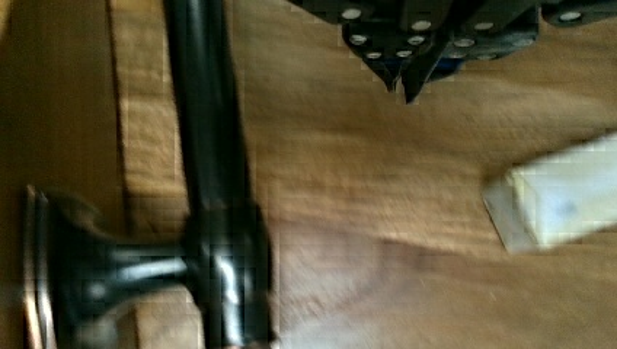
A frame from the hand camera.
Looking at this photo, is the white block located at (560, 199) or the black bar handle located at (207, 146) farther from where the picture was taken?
The white block.
